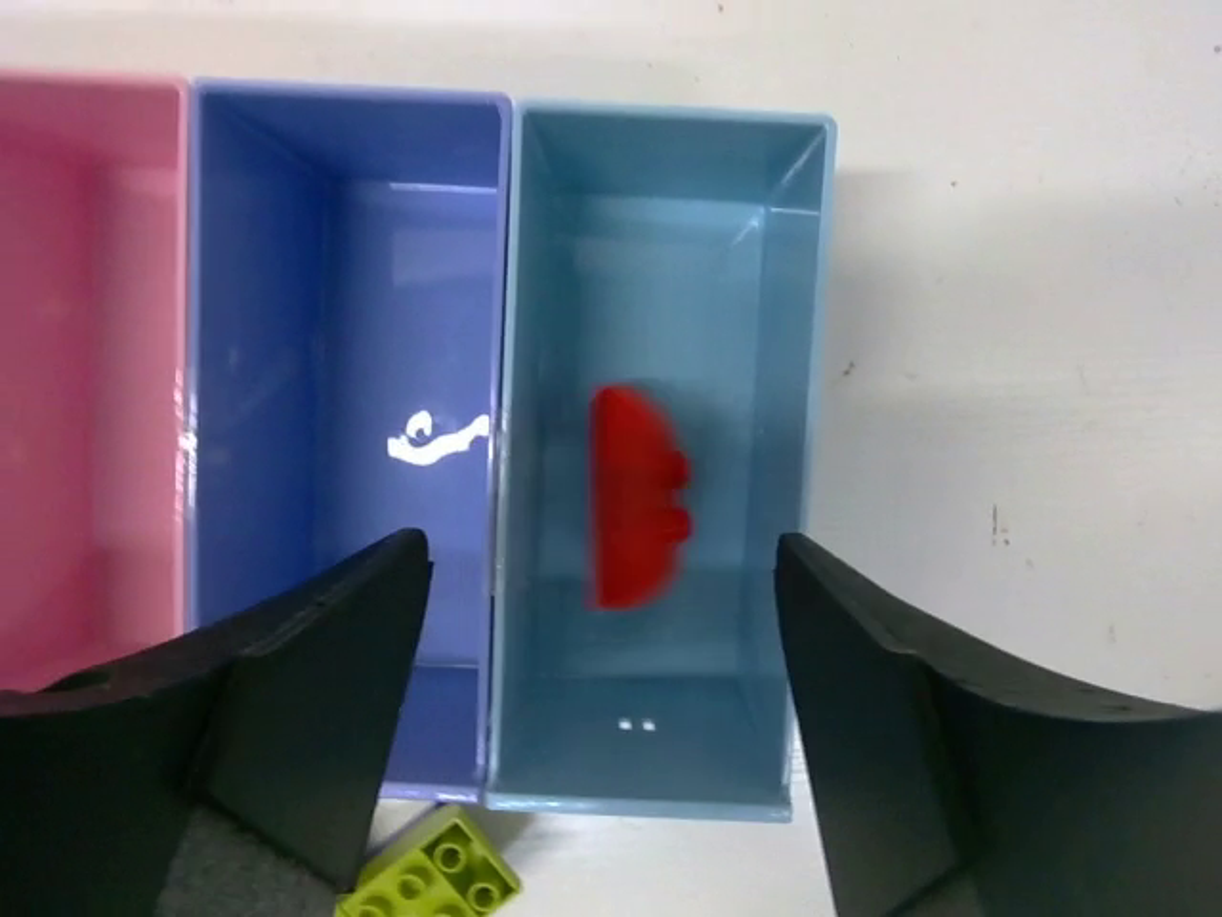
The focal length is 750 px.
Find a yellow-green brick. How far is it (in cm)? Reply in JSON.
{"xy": [436, 874], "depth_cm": 22.9}
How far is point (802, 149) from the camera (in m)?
0.185
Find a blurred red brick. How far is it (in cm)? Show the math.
Location: (634, 497)
Endpoints: (638, 391), (645, 603)
Size in the image = sqrt((645 - 638)^2 + (603 - 391)^2) = 212 px
Physical size ≈ 6.5 cm
Distance from the camera = focal length * physical size / size in the image = 750 * 6.5 / 212 = 23.0 cm
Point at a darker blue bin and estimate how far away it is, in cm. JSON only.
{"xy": [346, 268], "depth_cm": 24.1}
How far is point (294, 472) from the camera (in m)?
0.234
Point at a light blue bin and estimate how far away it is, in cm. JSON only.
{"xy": [669, 125], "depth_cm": 17.6}
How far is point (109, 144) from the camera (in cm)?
21.5
